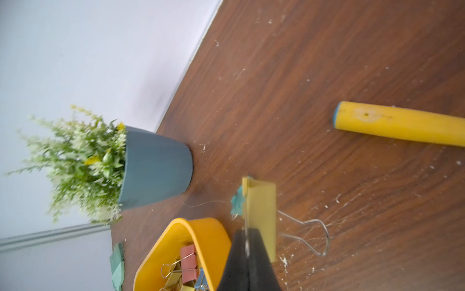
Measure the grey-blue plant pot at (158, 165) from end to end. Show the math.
Physical size ≈ 11.9 cm
Endpoints: (124, 168), (191, 175)
Size in pixels = sqrt((191 - 124)^2 + (175 - 168)^2) = 67 px
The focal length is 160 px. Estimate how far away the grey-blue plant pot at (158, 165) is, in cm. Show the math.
Depth = focal length * physical size / size in pixels = 160 * 11.9 / 67 = 28.4 cm
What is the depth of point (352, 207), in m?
0.159
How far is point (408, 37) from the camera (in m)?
0.147
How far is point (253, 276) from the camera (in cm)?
6.1
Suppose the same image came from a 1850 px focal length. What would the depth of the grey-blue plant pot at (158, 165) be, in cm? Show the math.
Depth = focal length * physical size / size in pixels = 1850 * 11.9 / 67 = 328.6 cm
